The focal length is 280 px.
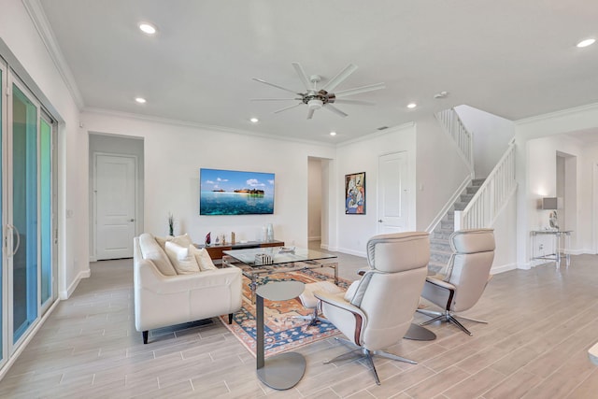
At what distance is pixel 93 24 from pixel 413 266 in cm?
344

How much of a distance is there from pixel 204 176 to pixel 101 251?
2990mm

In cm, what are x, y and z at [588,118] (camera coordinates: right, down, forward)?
(473, -133, 461)

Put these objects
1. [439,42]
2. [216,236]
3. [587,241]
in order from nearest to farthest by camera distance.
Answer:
[439,42] → [216,236] → [587,241]

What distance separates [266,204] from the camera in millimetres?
6363

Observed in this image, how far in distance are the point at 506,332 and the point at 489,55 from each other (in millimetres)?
2874

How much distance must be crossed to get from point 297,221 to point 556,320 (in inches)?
189

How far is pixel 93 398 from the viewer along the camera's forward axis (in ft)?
5.92

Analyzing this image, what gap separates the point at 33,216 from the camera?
9.29 feet

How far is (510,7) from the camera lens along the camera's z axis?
91.2 inches

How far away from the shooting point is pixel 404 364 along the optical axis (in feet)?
7.20

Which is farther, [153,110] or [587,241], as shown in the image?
[587,241]

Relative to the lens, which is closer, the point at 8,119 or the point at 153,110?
the point at 8,119

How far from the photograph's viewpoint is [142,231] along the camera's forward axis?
21.4 ft

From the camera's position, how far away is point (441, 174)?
6.08 metres

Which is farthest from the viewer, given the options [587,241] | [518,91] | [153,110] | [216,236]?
[587,241]

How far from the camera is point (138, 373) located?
2.08 metres

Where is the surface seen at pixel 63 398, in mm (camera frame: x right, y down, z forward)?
(-1515, 1278, 1812)

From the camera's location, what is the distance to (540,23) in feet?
8.30

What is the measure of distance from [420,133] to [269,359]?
503 centimetres

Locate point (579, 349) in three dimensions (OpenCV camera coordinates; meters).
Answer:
(2.41, 1.29, 2.43)

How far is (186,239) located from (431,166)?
4.89m

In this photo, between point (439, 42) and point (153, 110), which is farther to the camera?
point (153, 110)
